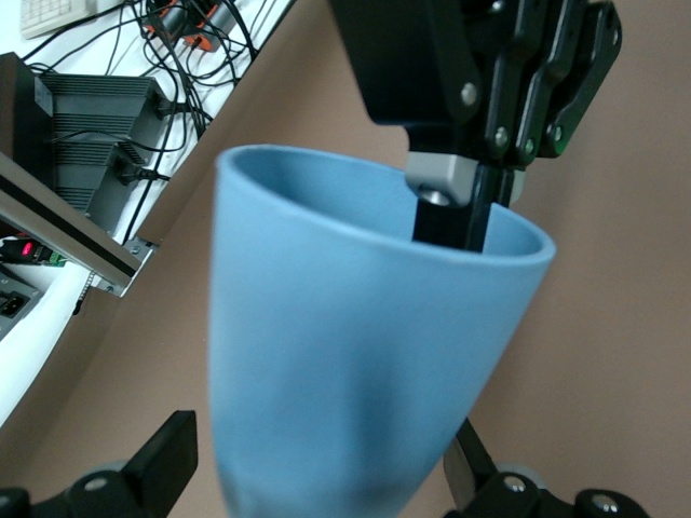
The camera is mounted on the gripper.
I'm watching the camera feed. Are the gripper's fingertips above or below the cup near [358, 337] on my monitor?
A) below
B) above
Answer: A
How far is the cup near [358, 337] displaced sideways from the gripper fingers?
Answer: right: 0.013 meters
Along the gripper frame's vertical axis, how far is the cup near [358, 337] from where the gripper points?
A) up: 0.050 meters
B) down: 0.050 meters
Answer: A
